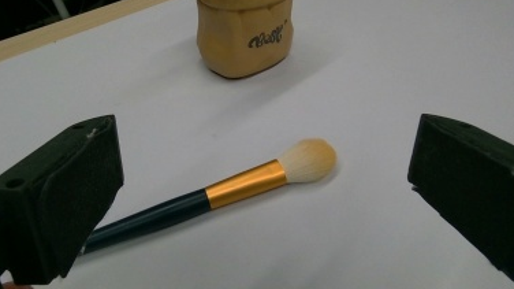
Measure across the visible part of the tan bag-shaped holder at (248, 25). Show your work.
Real span ~ 7.2 cm
Edge pixels: (198, 19), (290, 19)
Span in the image = 290 - 198 = 92 px
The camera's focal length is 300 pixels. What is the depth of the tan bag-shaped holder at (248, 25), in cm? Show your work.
Distance = focal length * real span / span in the image = 300 * 7.2 / 92 = 23.5 cm
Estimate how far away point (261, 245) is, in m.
0.148
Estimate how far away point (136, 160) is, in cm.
19.0
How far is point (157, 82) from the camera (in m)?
0.250
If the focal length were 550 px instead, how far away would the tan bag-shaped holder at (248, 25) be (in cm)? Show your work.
Distance = focal length * real span / span in the image = 550 * 7.2 / 92 = 43.0 cm
